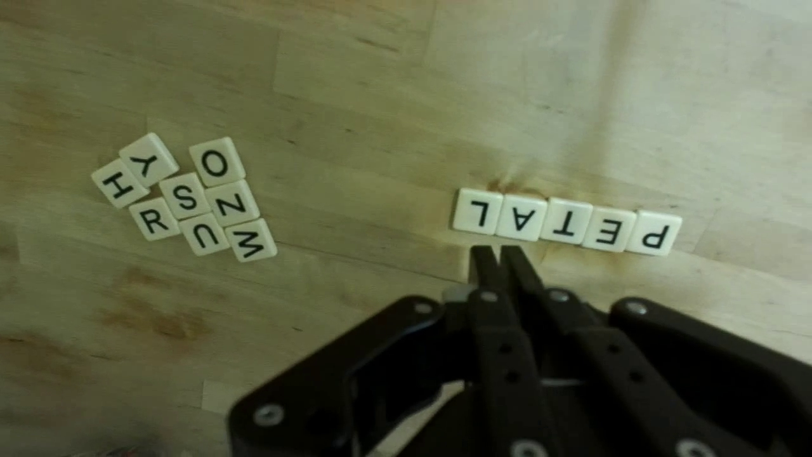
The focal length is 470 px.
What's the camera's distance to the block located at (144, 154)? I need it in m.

about 0.197 meters

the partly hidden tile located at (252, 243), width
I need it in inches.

about 0.8 inches

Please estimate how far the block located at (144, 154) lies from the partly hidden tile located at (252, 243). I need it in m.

about 0.057 meters

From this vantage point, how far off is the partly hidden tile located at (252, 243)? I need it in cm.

about 21.1 centimeters

